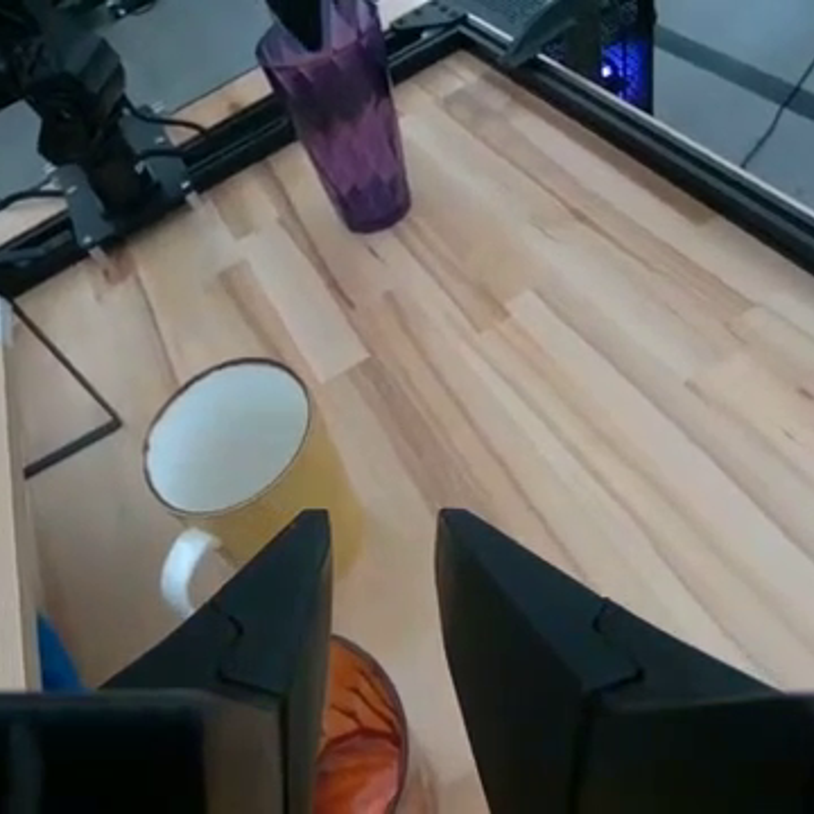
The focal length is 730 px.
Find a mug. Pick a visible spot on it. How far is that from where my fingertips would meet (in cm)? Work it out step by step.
Where the fingertips would meet: at (397, 537), depth ≈ 10.9 cm
Mug: at (243, 462), depth ≈ 36.7 cm
Ahead = object depth − fingertip depth = 36.7 − 10.9 = 25.8 cm
Right of the fingertips ≈ -5.3 cm
Down from the fingertips ≈ 0.6 cm
Straight-line distance = √(ahead² + right² + down²) = √(25.8² + (-5.3)² + 0.6²) = 26.3 cm
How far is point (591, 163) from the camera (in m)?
0.579
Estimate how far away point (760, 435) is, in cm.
40.1
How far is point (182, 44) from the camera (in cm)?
309.0
